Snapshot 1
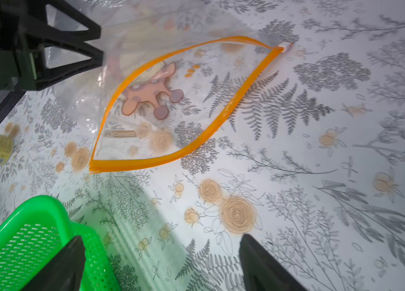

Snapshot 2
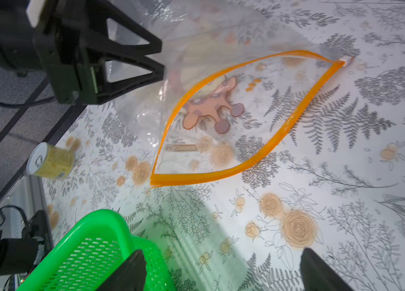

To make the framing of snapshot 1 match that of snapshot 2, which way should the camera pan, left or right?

Left.

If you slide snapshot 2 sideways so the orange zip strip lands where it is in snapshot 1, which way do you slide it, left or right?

Left.

